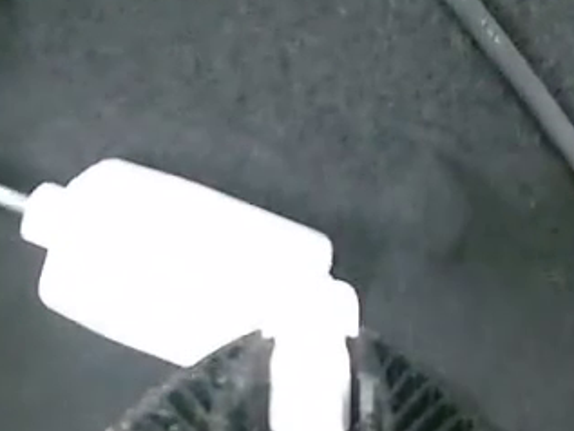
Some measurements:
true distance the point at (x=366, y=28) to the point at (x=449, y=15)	0.6 inches
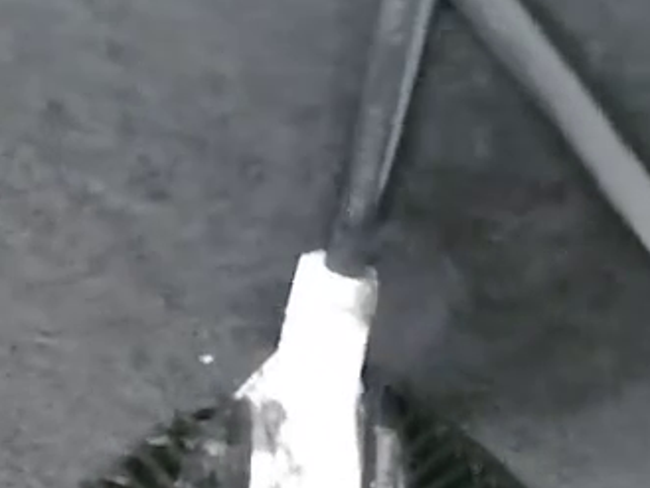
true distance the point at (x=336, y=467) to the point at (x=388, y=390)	0.5 inches
